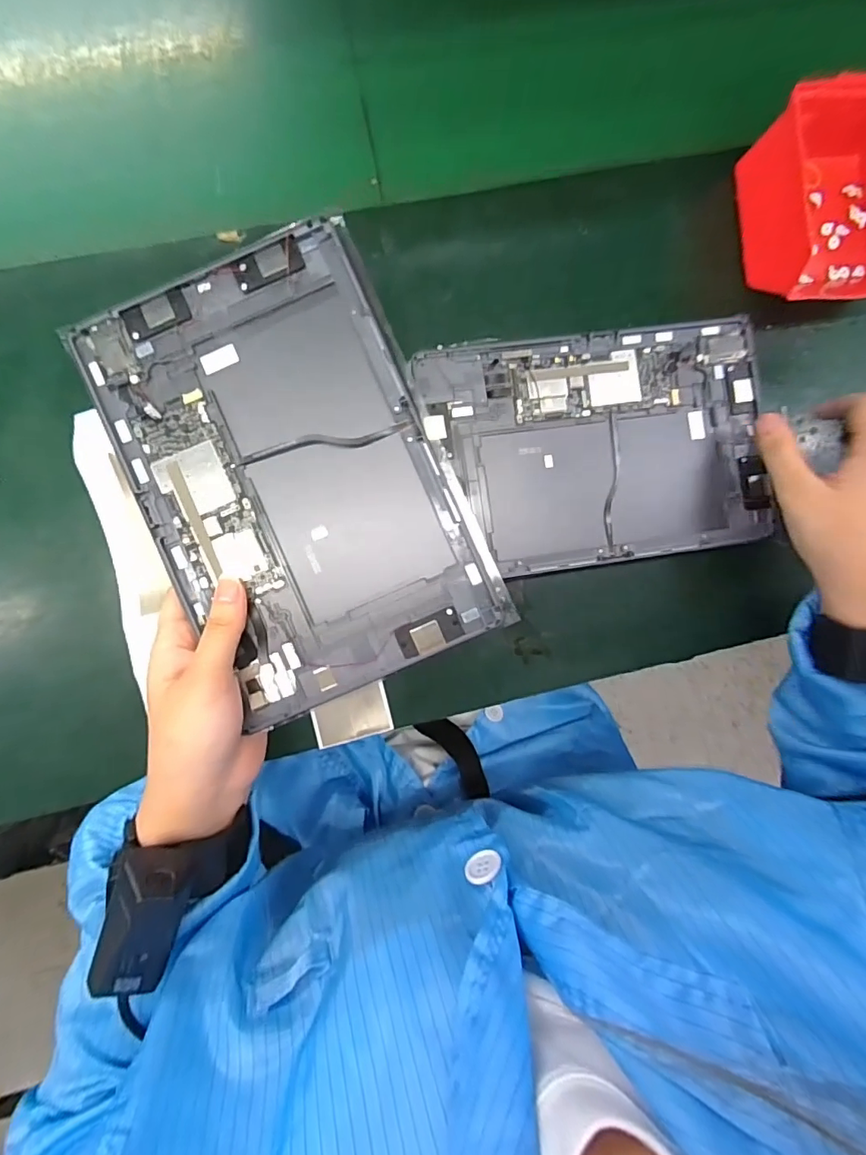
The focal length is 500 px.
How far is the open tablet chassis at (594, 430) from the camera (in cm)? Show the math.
Opposite edges: (426, 437), (759, 396)
True size ≈ 24.8 cm
Size in the image = √((759 − 426)² + (437 − 396)²) = 336 px
Depth = focal length × true size / size in the image = 500 × 24.8 / 336 = 36.9 cm
